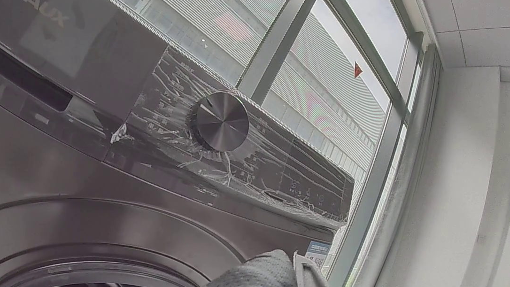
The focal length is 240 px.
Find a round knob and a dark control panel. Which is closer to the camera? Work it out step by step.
Round knob: pixel (221, 123), depth: about 23.0 cm
Dark control panel: pixel (113, 63), depth: about 17.1 cm
Comparison: 17.1 < 23.0
Answer: dark control panel
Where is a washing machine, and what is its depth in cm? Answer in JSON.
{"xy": [68, 174], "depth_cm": 15.7}
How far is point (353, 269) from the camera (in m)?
1.899
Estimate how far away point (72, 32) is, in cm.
14.7
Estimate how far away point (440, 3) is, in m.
1.970
